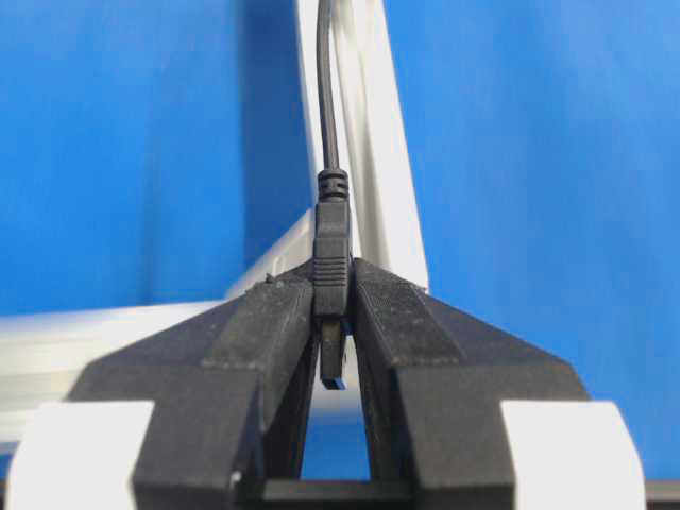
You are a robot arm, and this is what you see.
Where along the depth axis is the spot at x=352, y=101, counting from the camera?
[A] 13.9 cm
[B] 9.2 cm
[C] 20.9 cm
C
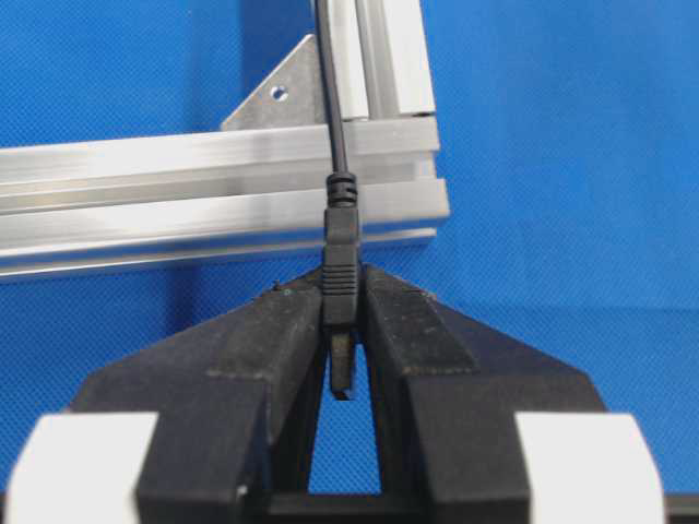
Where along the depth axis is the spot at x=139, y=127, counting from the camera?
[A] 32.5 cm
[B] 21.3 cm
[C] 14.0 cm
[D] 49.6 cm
B
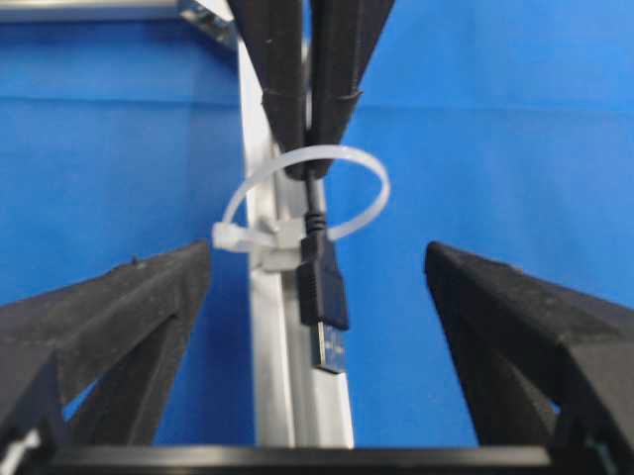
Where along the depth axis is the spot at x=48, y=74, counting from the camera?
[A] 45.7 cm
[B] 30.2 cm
B
